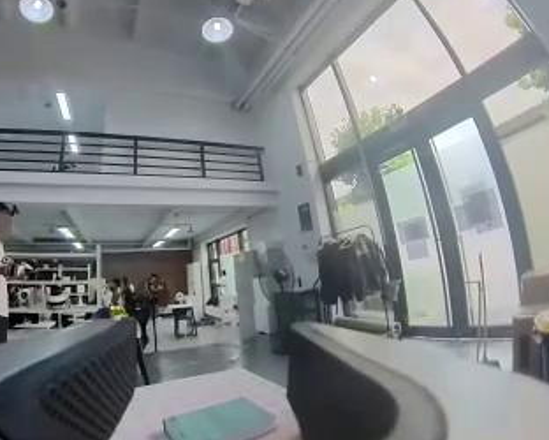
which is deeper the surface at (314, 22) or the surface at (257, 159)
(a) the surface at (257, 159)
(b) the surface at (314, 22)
(a)

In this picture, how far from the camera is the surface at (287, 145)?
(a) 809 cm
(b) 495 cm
(b)

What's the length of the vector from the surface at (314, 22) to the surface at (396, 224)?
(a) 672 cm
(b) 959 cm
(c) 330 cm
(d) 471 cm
(c)

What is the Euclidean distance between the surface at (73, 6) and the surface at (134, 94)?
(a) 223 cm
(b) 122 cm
(a)

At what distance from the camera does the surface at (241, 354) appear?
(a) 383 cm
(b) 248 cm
(a)

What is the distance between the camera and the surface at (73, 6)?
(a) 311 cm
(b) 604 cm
(a)

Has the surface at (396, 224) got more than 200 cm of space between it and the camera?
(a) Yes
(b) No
(a)

